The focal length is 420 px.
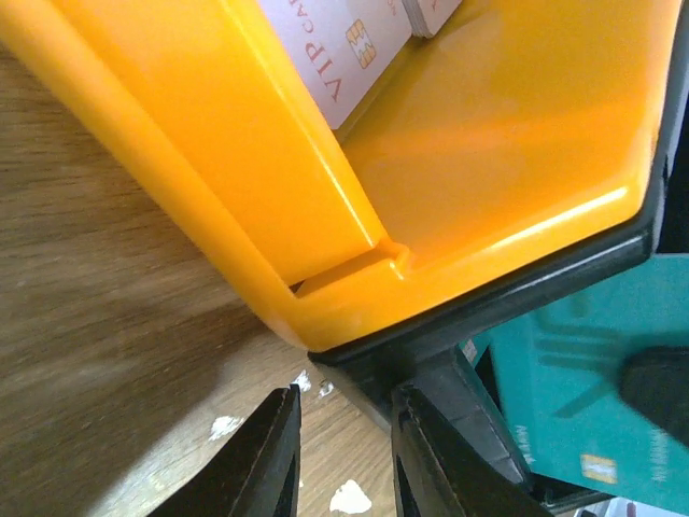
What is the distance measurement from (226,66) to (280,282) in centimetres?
3.5

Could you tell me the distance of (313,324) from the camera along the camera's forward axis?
0.254ft

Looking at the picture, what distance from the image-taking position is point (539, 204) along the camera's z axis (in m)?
0.07

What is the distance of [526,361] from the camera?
0.12 meters

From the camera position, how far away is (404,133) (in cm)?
10.6

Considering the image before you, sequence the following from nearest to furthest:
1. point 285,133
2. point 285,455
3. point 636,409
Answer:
point 285,133 < point 285,455 < point 636,409

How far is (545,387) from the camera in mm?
126

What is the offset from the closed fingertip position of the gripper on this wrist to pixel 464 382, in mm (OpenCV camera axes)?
(27, -7, 2)

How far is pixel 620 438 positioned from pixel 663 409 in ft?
0.07

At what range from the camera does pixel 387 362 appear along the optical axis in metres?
0.08

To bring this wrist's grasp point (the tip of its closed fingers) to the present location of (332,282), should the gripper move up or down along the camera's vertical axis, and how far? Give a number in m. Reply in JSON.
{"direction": "up", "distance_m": 0.031}

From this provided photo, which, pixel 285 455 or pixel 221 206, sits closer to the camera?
pixel 221 206

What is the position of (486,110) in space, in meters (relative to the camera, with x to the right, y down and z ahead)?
(0.033, -0.035, 0.095)

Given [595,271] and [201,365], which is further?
[201,365]

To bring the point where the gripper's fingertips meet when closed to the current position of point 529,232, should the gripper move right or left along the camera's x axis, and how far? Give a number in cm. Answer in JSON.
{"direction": "right", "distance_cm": 3.0}

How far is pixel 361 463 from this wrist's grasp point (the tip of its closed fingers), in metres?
0.06

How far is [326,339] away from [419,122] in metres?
0.06

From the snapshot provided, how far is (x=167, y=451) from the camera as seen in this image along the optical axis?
95 millimetres

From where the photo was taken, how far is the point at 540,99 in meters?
0.09

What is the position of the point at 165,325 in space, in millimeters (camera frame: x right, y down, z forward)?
(-39, 14, 93)

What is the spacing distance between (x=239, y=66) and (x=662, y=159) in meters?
0.08

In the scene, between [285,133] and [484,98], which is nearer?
[285,133]

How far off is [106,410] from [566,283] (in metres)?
0.09

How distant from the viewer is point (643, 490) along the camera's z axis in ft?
0.40

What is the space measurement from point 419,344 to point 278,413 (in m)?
0.03

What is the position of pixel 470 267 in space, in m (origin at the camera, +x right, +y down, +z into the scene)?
(0.022, 0.001, 0.072)

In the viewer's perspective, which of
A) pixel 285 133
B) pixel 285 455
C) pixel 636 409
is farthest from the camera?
pixel 636 409
